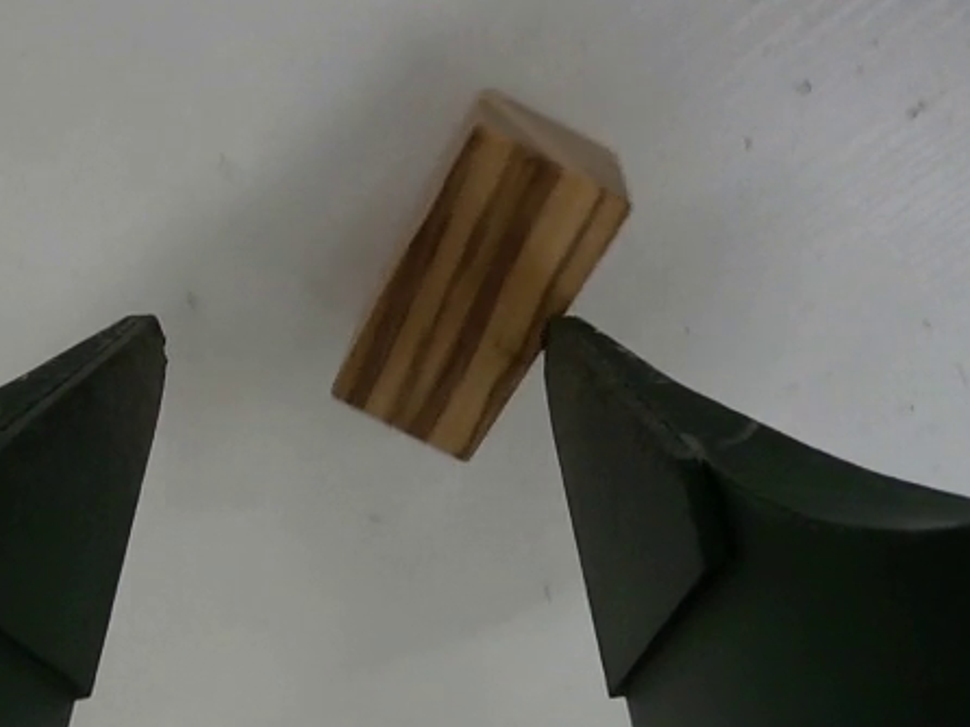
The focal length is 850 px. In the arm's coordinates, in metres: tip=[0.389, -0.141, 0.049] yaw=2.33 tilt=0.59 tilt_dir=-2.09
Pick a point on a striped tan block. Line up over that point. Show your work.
Striped tan block: at (483, 275)
Going straight down, the gripper lands at: (351, 326)
Error right in the image: about 0.024 m
Error up in the image: about 0.012 m
Image right, in the arm's axes = (cos(yaw), sin(yaw)) = (cos(2.33), sin(2.33)) = (-0.688, 0.725)
Image up, in the arm's axes = (-sin(yaw), cos(yaw)) = (-0.725, -0.688)
Move = error right * image right + error up * image up = 0.024 * (-0.688, 0.725) + 0.012 * (-0.725, -0.688) = (-0.025, 0.009) m
Goal = tip + move = (0.389, -0.141) + (-0.025, 0.009) = (0.364, -0.132) m
Length of the move = sqrt((-0.025)^2 + 0.009^2) = 0.027 m
Already lined up (within 0.02 m)? 0.027 >= 0.02, so no
